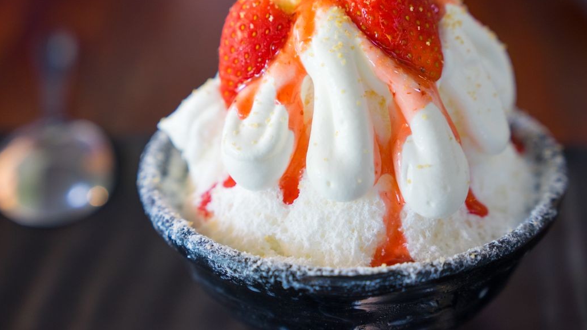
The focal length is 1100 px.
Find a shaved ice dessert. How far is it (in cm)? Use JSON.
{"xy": [353, 117], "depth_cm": 31.8}
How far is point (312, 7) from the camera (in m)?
0.33
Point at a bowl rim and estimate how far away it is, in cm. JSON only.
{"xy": [318, 277], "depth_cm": 30.3}
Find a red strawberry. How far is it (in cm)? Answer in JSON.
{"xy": [250, 39], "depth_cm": 33.1}
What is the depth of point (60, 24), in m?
0.61
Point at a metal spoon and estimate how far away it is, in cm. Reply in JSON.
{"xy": [51, 155], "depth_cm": 48.8}
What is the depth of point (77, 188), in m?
0.47
